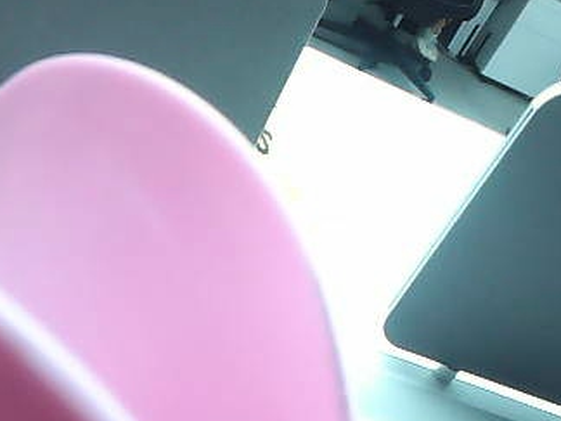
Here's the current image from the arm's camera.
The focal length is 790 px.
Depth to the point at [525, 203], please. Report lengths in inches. 28.0
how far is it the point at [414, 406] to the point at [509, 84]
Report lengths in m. 3.649
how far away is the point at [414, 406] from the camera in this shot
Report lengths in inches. 31.1
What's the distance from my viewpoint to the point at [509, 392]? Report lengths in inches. 34.3
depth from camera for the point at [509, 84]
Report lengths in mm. 4171
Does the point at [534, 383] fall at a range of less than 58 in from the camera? Yes.
